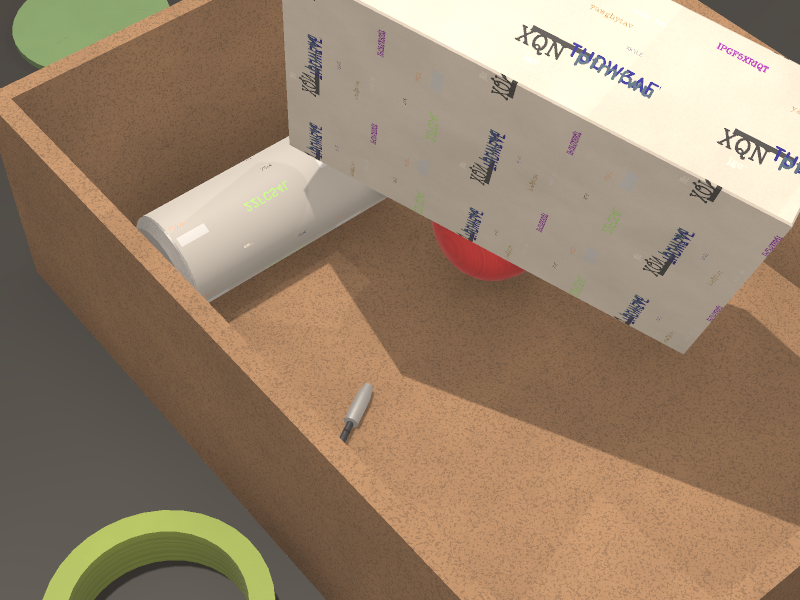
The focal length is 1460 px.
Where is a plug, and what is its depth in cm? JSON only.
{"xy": [356, 410], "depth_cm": 68.7}
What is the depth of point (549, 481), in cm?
66.7
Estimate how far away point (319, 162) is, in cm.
73.4
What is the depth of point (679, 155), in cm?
53.1
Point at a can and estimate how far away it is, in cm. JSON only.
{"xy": [253, 217], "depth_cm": 71.6}
